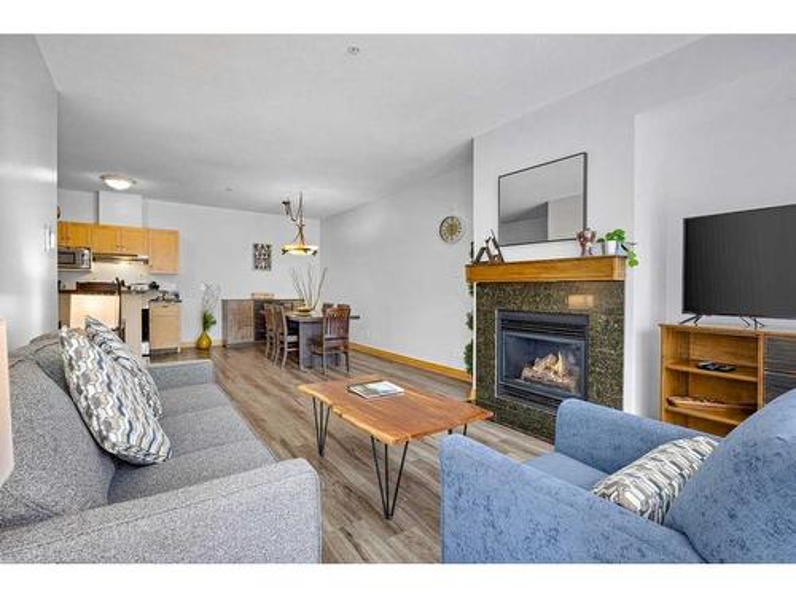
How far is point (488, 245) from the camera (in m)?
3.405
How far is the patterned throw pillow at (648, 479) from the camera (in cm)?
98.3
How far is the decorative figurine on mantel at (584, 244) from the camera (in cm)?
265.6
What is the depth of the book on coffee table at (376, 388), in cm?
238.9
